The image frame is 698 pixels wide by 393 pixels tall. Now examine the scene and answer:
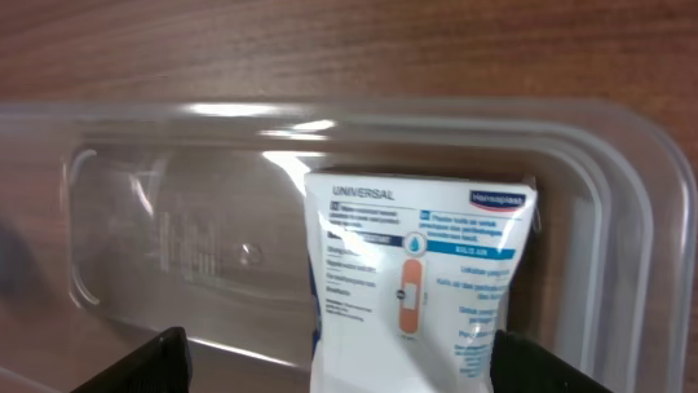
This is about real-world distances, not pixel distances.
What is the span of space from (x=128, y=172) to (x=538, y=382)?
9.82 inches

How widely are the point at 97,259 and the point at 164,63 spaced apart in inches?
5.23

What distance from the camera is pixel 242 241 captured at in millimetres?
225

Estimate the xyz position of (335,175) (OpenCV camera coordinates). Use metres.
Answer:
(-0.005, -0.008, 0.153)

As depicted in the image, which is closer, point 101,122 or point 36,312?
point 101,122

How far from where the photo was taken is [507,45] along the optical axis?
0.17m

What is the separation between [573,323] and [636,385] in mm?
31

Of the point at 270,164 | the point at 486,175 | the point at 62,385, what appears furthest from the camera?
the point at 62,385

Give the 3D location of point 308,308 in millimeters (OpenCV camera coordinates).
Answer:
(-21, 57, 213)

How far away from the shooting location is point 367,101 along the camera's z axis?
19.3cm

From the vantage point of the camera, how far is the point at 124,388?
6.7 cm

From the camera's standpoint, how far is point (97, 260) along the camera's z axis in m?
0.27

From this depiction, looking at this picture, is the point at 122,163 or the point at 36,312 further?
the point at 36,312

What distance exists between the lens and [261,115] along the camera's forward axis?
0.21 metres

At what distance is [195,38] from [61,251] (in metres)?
0.17

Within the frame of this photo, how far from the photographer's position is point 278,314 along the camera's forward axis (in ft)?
0.72

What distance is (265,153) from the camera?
0.22m

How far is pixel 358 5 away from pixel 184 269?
0.17m

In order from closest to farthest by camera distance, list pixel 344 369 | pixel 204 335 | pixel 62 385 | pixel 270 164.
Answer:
pixel 344 369 → pixel 270 164 → pixel 204 335 → pixel 62 385

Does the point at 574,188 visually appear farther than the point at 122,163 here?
No

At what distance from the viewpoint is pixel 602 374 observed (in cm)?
16.5

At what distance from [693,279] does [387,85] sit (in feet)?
0.46

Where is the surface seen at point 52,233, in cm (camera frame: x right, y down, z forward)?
(-20.2, 2.5, 28.4)
